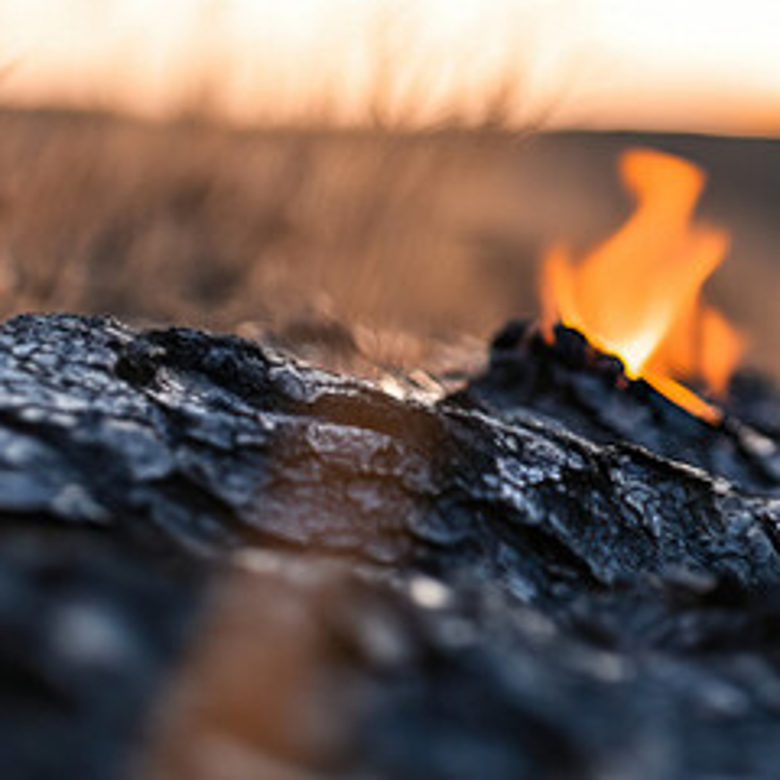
[INFO] width across the fire: 89 mm
